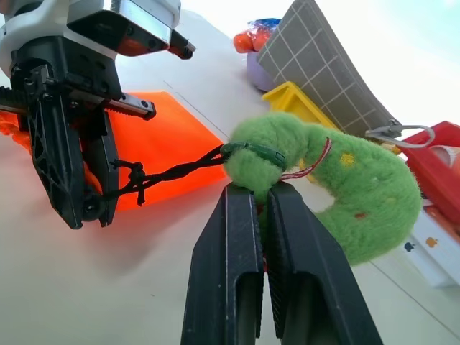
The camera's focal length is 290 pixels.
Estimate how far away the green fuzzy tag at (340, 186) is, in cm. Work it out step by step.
True size: about 7.2 cm
Endpoints: (244, 121), (409, 234)
Size in pixels = sqrt((409 - 244)^2 + (234 - 121)^2) = 200 px
Depth = focal length * true size / size in pixels = 290 * 7.2 / 200 = 10.4 cm
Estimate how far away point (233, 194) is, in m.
0.080
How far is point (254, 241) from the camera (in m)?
0.065
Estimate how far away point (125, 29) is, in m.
0.144
